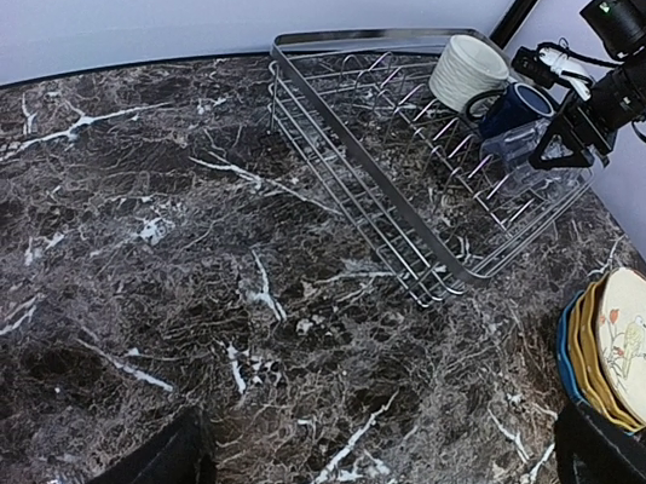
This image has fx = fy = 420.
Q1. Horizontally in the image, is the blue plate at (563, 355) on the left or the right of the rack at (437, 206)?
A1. right

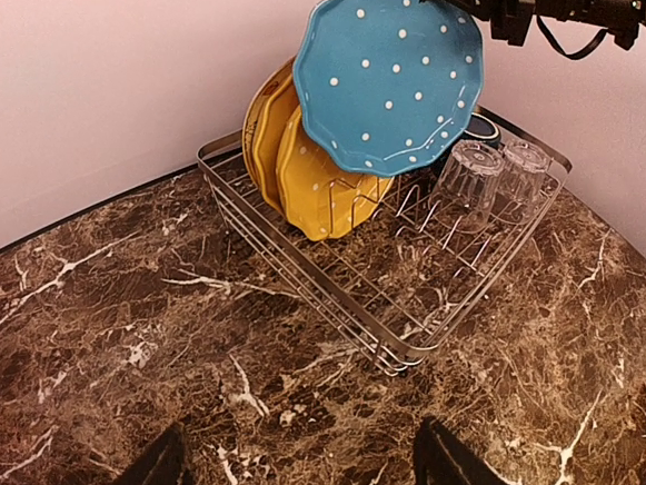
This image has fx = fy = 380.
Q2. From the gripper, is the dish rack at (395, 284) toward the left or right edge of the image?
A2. right

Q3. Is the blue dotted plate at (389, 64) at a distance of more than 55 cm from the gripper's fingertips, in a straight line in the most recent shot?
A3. No.

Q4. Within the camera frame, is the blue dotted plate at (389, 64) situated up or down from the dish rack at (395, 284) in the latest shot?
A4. up

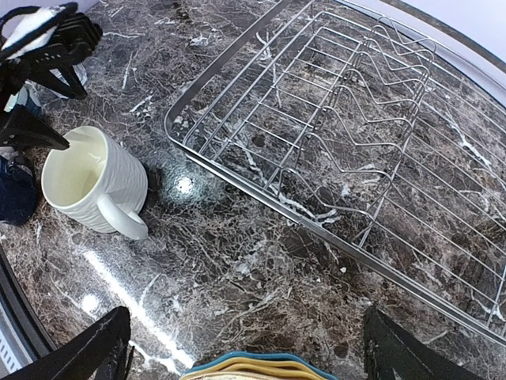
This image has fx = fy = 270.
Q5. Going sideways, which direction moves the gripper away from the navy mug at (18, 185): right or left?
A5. right

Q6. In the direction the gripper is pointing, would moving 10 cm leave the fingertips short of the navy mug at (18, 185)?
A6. Yes.

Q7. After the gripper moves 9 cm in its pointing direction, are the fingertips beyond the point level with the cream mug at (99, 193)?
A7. No.

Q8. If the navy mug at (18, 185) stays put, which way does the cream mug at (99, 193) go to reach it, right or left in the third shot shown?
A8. left

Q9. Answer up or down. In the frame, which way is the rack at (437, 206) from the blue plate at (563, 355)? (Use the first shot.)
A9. up

